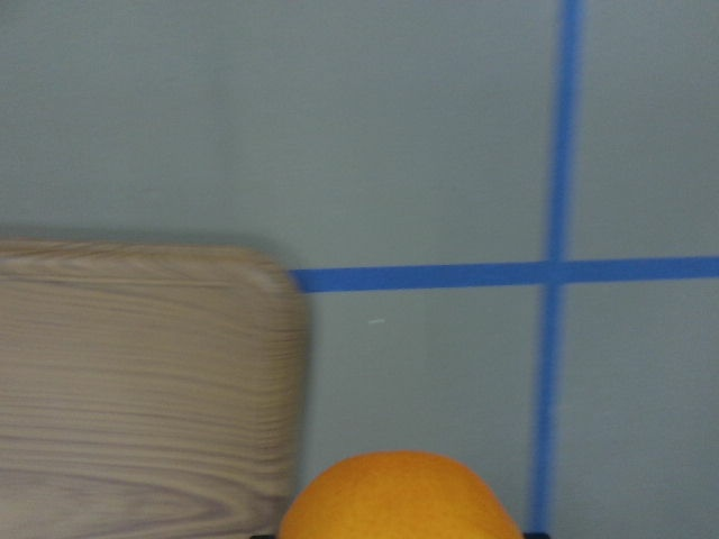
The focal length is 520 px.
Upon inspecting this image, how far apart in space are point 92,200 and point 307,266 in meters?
0.092

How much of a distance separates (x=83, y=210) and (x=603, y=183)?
23.0 centimetres

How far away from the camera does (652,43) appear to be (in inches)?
9.45

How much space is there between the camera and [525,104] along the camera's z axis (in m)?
0.235

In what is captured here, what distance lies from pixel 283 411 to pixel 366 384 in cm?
3.9

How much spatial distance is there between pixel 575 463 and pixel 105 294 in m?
0.229

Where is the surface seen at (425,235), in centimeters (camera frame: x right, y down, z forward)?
(3.0, -1.6, 23.5)

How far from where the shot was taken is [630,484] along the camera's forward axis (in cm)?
26.0

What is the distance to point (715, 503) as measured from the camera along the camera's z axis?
267mm

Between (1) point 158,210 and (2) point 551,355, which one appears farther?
(2) point 551,355

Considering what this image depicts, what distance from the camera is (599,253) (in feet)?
0.807

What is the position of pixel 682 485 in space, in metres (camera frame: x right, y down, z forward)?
(0.164, 0.109, 0.264)

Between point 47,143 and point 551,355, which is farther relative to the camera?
point 551,355

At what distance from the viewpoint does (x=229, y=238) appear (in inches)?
8.79

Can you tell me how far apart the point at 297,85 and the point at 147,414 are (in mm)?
151

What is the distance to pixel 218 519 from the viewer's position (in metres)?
0.230

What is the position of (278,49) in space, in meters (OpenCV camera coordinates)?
(-0.034, -0.093, 0.219)

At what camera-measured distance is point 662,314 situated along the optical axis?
0.253m

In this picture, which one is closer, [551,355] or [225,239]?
[225,239]

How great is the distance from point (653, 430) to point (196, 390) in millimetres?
221

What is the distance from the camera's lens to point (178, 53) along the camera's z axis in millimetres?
214
